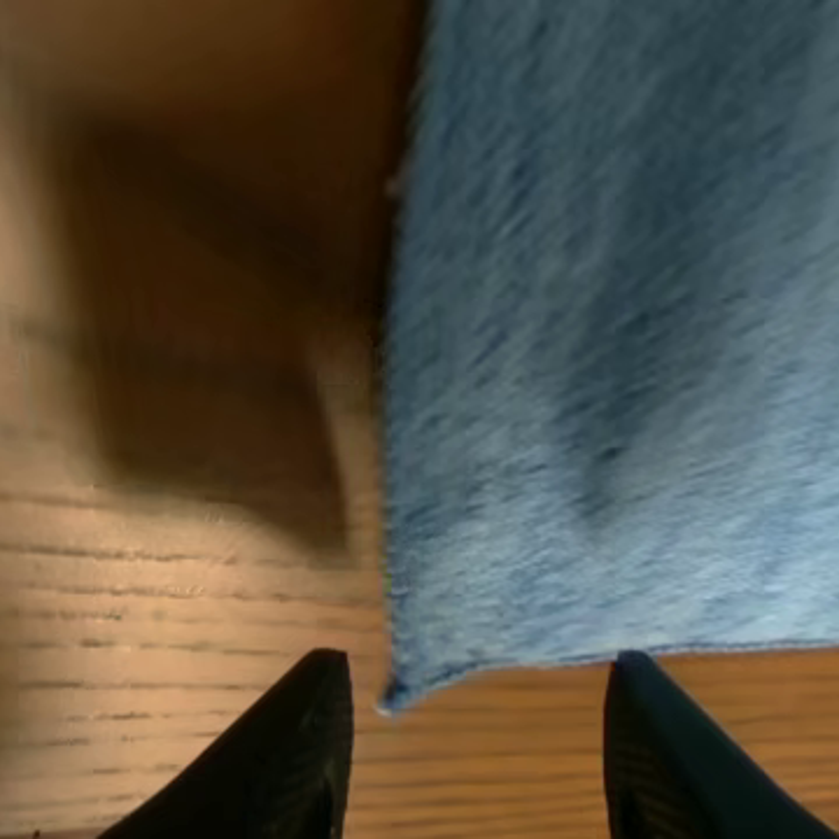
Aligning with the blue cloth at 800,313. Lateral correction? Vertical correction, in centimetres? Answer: right: 4.9, up: 3.8
